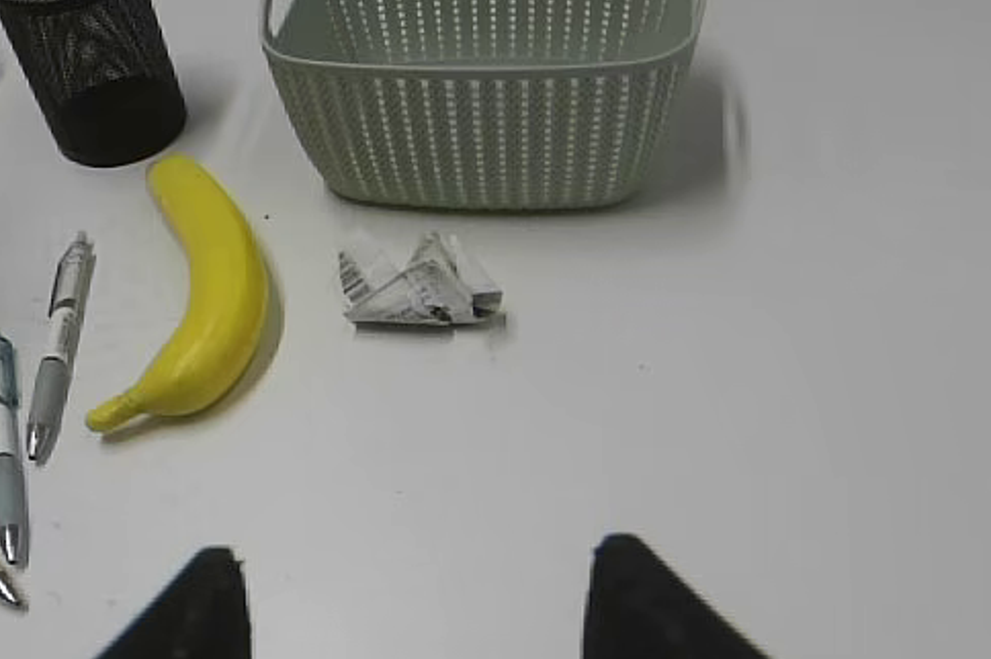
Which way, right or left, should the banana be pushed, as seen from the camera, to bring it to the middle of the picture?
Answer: right
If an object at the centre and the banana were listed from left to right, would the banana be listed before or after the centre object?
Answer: before
